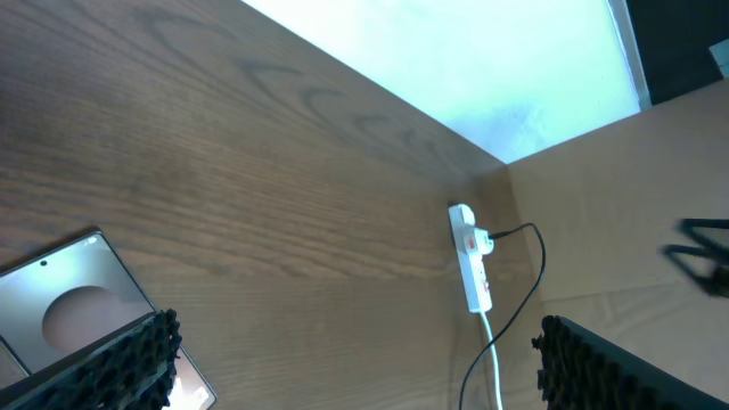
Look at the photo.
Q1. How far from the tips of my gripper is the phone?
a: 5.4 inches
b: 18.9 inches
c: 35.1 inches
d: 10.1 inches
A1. d: 10.1 inches

